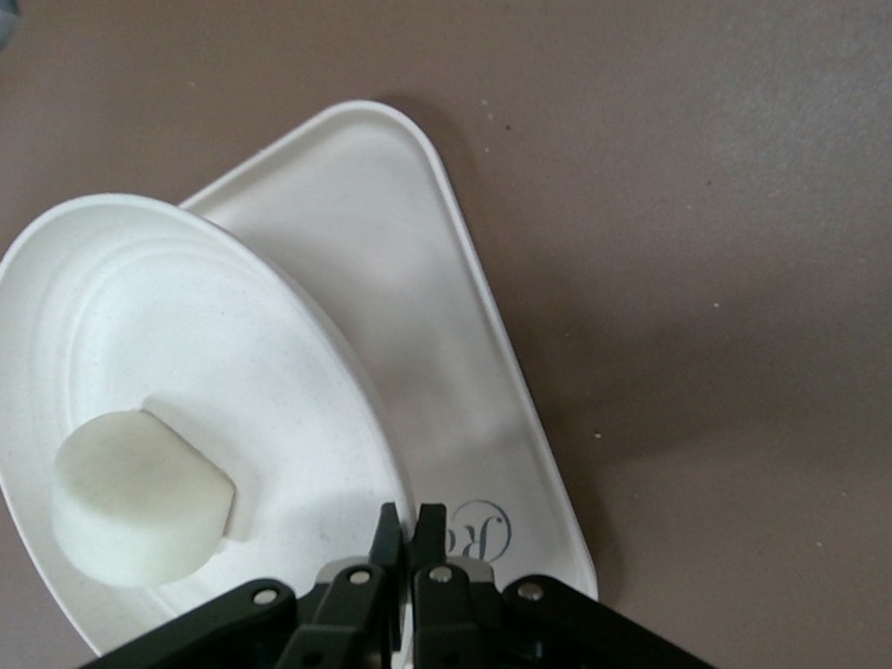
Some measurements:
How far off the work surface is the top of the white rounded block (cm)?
About 9 centimeters.
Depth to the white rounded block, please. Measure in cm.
About 17 centimeters.
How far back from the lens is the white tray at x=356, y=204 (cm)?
About 20 centimeters.
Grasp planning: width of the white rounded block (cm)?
About 6 centimeters.
